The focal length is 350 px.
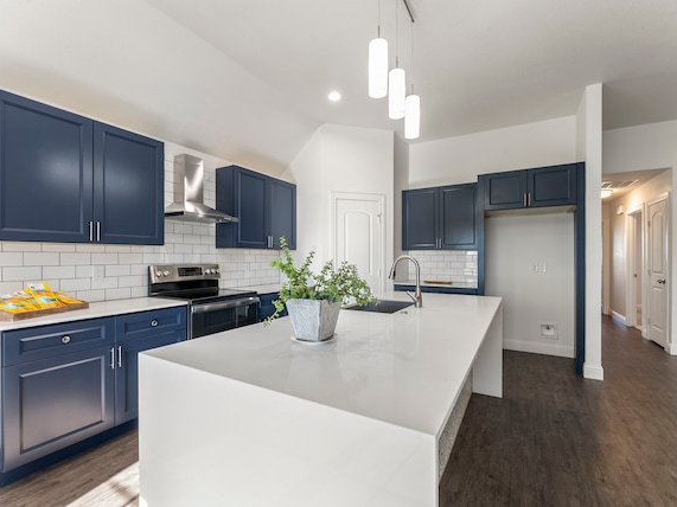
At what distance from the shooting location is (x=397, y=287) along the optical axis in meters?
4.62

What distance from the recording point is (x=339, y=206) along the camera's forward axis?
180 inches

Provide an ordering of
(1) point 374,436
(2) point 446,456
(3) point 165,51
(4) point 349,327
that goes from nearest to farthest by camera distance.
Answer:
1. (1) point 374,436
2. (4) point 349,327
3. (2) point 446,456
4. (3) point 165,51

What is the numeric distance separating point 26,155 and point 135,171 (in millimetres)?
710

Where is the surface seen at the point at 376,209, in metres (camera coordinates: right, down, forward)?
(0.51, -0.60, 4.66)

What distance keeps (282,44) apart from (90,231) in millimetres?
2084

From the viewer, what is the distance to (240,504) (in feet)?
3.11

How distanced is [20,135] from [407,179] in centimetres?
443

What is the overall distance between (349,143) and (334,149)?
22cm

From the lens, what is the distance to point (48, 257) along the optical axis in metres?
2.50

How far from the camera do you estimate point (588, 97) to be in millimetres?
3528

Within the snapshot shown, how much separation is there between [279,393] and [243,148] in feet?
12.3

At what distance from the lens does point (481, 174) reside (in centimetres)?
442

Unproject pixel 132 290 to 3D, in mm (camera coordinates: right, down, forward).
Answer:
(-1826, 331, 3065)

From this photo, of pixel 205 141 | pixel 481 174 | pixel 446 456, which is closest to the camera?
pixel 446 456

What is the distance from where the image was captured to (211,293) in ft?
11.3

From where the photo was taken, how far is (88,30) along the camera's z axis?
233 centimetres

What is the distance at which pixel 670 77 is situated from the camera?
3.34 metres

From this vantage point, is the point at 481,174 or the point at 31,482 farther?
the point at 481,174

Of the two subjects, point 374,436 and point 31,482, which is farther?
point 31,482

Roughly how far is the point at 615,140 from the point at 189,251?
5551 millimetres

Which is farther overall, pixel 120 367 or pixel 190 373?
pixel 120 367

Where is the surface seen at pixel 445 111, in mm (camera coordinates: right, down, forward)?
(1283, -1702, 4166)
